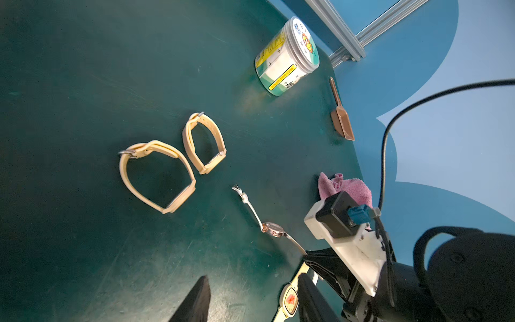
Question: how should u move the fingers to reach the jar (side, height, depth)
Answer: right 5.2 centimeters; up 11.8 centimeters; forward 27.2 centimeters

